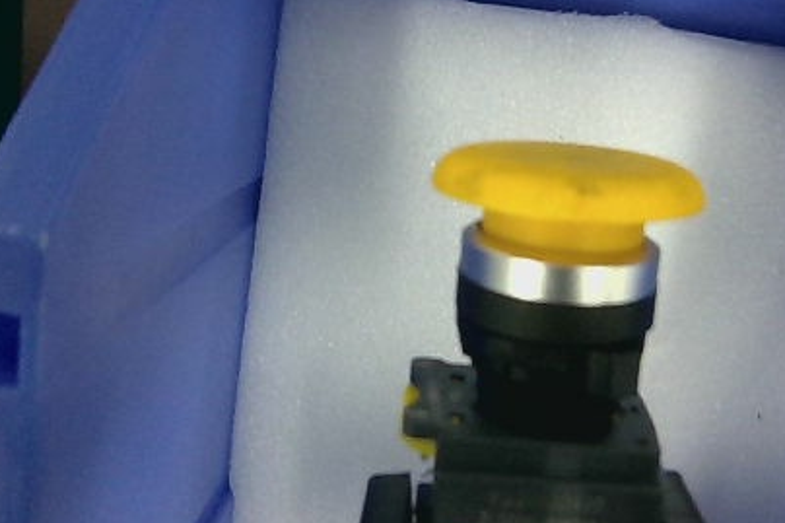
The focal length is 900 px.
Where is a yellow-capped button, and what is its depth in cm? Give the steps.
Position in the image: (558, 201)
Endpoints: (442, 192), (694, 213)
Apparent span = sqrt((694 - 442)**2 + (213 - 192)**2) = 253 px
Actual span ~ 3.9 cm
Depth = focal length * actual span / apparent span = 900 * 3.9 / 253 = 13.9 cm
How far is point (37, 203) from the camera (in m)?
0.118
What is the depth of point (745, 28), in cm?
21.4
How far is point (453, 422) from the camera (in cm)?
13.9
